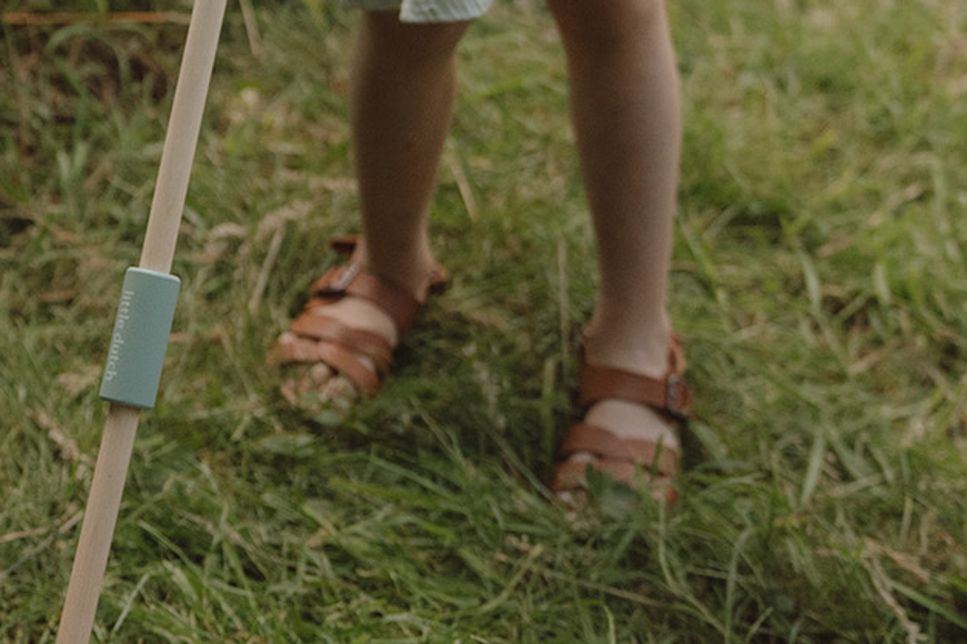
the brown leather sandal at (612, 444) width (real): 7 centimetres
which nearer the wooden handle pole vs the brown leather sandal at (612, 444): The wooden handle pole
